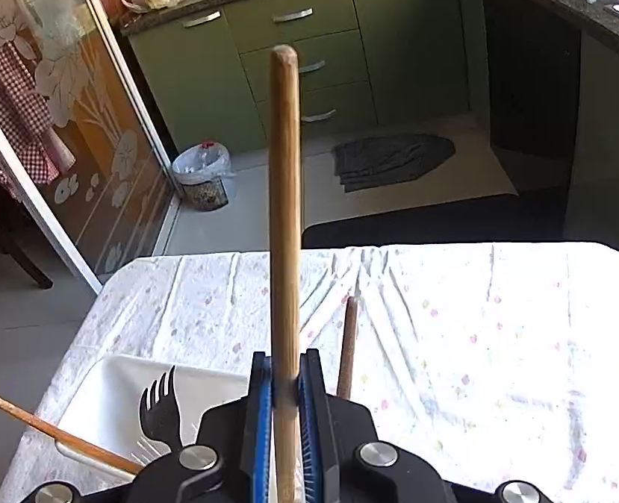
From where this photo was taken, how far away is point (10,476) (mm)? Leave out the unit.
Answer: 345
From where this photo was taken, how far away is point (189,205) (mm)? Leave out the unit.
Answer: 1947
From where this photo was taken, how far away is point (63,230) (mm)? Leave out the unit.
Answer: 1120
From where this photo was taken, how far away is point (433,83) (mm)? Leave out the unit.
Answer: 1737
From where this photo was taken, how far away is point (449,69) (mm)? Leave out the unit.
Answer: 1688
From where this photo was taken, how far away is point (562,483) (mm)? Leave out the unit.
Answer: 259
